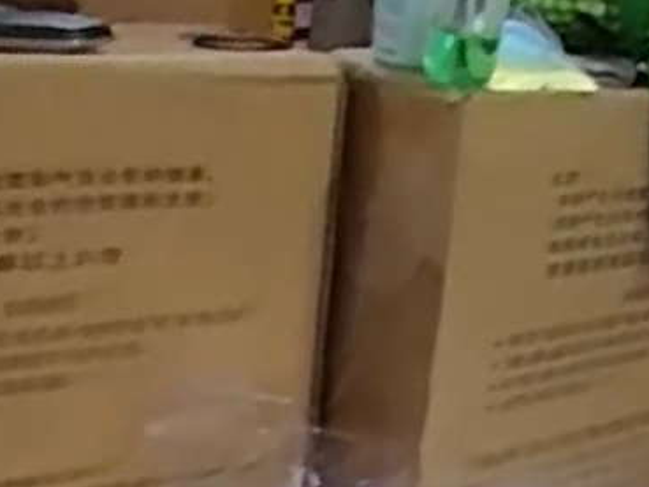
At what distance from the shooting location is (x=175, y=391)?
639 millimetres

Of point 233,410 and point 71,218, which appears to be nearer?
point 71,218

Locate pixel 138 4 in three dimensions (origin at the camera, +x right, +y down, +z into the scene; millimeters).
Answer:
(-112, -144, 828)

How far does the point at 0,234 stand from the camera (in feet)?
1.892

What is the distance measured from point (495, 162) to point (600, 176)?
0.254 feet

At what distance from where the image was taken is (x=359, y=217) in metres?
0.660

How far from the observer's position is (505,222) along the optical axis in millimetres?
637

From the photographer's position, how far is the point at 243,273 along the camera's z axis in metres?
0.644

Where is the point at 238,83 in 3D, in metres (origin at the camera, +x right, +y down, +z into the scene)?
(-0.038, -0.071, 0.606)

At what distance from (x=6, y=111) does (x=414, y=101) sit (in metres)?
0.185

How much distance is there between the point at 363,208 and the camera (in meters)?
0.655

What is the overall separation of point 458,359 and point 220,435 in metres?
0.116

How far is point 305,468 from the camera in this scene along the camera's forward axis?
2.088 ft

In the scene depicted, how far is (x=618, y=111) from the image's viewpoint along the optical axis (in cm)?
65.8

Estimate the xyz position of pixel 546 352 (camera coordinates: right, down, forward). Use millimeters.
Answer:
(111, 54, 683)

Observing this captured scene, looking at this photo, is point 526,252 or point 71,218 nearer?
point 71,218

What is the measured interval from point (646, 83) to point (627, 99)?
0.040 metres

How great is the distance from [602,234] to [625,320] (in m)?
0.059

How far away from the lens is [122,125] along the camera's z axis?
23.12 inches

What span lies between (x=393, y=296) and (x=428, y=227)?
52mm
